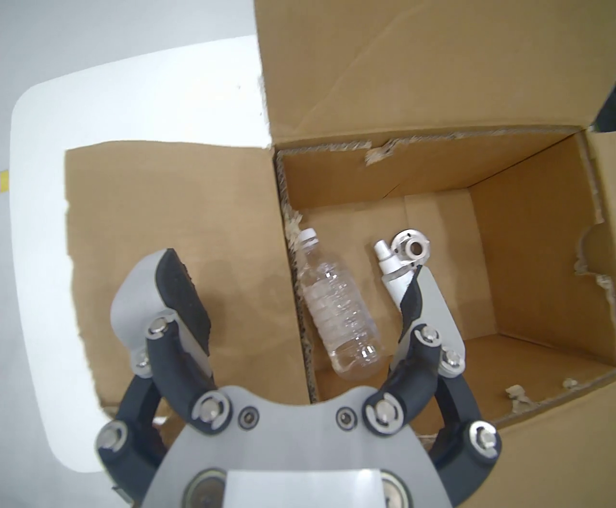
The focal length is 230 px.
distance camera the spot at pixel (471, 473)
53 mm.

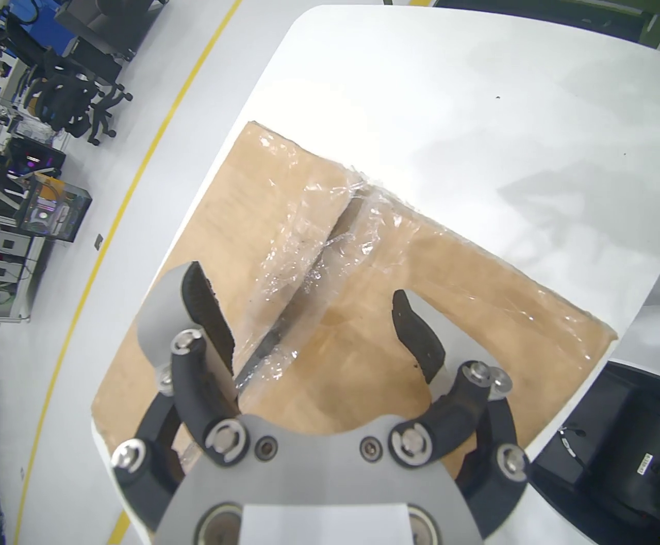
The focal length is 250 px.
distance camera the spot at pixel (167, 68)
1863 mm.

